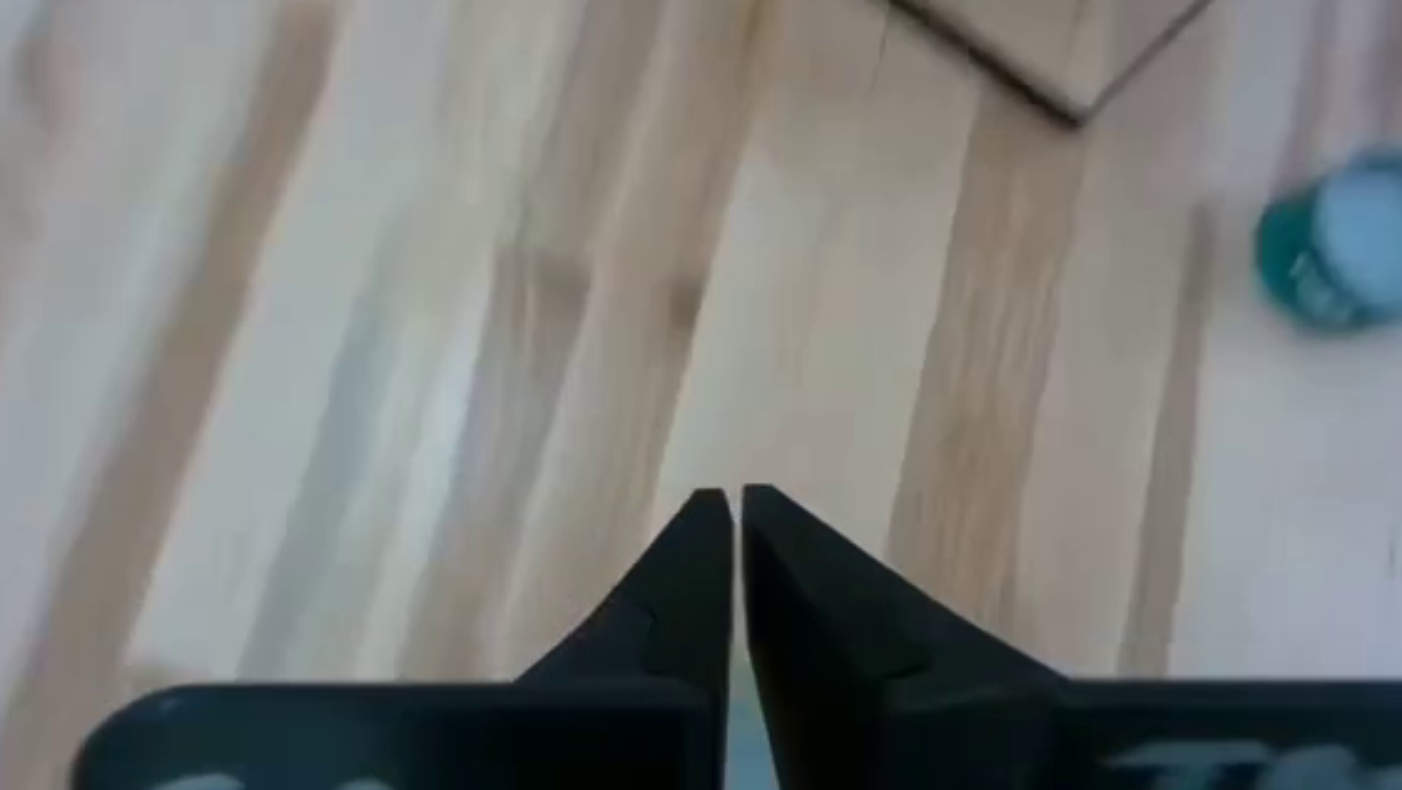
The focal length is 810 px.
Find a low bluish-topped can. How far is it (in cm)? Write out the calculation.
Location: (1355, 233)
Opposite edges: (1352, 165), (1352, 330)
Apparent span = 330 - 165 = 165 px
Physical span ~ 6.1 cm
Distance = focal length * physical span / apparent span = 810 * 6.1 / 165 = 29.9 cm
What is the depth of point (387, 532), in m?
0.302
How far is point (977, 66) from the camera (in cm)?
33.2
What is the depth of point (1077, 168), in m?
0.325
